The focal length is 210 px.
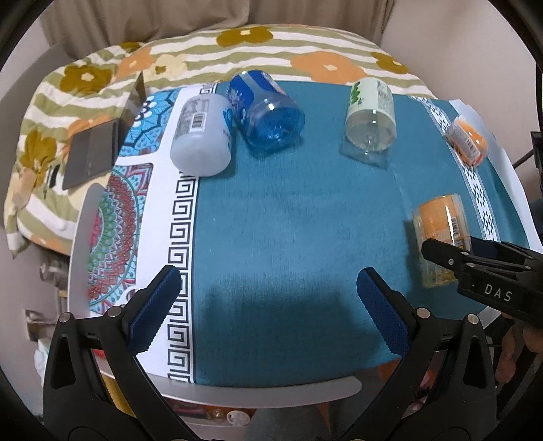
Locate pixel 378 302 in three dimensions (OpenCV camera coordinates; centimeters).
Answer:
(5.1, 4.4, 8.1)

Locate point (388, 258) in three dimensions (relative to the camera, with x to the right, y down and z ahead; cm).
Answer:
(11.9, 5.1, 18.0)

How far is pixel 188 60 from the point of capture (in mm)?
667

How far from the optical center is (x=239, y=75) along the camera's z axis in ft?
0.671

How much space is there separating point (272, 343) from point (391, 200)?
19.1 cm

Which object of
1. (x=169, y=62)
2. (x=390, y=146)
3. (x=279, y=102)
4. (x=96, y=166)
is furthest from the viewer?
(x=169, y=62)

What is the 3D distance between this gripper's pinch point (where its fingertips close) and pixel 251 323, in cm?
7.0

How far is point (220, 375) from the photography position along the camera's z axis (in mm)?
133

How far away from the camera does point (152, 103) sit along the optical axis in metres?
0.272

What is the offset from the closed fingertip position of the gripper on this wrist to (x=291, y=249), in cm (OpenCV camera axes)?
(2.0, 0.3, 5.5)

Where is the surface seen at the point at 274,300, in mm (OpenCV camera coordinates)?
(4, 79, 166)

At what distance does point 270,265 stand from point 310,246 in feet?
0.129

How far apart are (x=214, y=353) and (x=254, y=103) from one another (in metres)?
0.232

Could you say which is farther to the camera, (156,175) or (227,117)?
(156,175)

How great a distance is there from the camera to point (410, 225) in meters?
0.195

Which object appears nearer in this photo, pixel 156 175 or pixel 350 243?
pixel 350 243

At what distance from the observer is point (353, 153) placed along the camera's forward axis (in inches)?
8.89

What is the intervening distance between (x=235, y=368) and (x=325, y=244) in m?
0.141

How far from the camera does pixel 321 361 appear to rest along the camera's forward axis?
140mm

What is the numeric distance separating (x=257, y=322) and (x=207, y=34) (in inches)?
45.31

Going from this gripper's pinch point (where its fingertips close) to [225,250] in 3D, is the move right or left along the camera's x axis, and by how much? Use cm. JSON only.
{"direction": "left", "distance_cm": 4.0}

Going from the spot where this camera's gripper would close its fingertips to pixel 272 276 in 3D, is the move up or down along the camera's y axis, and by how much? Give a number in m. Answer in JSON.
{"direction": "down", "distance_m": 0.025}

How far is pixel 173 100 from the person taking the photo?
0.895 feet

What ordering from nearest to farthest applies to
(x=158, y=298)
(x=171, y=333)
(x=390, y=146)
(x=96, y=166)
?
(x=158, y=298), (x=171, y=333), (x=390, y=146), (x=96, y=166)

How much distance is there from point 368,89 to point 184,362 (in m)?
0.347

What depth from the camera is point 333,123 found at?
0.253m

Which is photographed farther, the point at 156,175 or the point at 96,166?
the point at 96,166
